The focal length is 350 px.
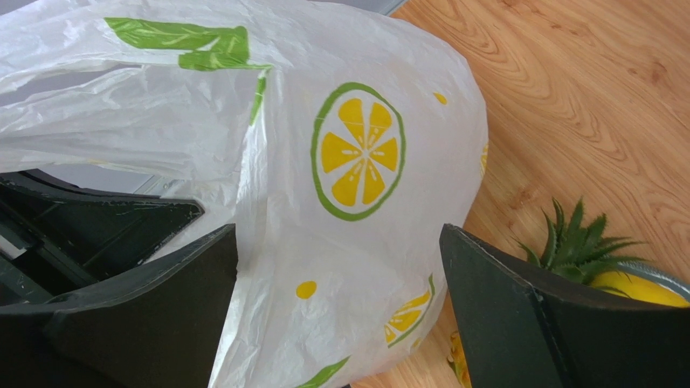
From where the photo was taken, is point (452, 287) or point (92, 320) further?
point (452, 287)

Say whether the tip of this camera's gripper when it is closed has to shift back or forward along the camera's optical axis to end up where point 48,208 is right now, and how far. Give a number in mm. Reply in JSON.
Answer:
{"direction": "forward", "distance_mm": 59}

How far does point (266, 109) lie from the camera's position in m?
0.142

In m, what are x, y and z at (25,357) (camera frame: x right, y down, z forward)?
(-0.048, 0.025, 0.053)

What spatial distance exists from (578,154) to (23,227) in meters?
0.470

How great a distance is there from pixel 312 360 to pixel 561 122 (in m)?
0.362

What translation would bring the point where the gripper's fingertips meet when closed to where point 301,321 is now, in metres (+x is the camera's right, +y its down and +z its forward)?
(-0.020, 0.050, 0.030)

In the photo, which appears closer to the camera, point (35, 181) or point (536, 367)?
point (536, 367)

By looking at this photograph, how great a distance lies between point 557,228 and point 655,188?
0.378ft

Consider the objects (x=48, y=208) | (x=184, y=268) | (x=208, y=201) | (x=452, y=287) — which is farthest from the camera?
(x=208, y=201)

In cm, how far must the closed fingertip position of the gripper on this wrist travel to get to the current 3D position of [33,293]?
18.4

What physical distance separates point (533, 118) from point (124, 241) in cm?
41.6

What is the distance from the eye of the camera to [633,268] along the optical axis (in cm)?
30.2

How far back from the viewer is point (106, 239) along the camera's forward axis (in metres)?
0.228

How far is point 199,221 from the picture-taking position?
0.263m

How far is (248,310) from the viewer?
158 millimetres

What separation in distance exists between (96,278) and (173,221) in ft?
0.189

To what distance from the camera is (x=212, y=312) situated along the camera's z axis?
0.119 m

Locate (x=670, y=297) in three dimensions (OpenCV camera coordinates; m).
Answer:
(0.252, 0.080, 0.263)

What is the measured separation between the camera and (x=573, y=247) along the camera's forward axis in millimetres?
281

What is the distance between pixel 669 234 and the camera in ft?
1.049

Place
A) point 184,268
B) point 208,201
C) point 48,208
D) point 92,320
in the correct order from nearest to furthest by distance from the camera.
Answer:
point 92,320 → point 184,268 → point 48,208 → point 208,201

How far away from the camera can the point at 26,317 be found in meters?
0.050

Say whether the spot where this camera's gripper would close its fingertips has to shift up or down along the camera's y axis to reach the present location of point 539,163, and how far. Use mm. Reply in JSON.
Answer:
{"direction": "up", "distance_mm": 49}

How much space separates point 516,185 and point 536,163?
3.3 cm

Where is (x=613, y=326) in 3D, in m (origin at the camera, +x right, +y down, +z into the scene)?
(0.043, 0.021, 0.054)

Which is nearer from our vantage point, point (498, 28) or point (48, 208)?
point (48, 208)
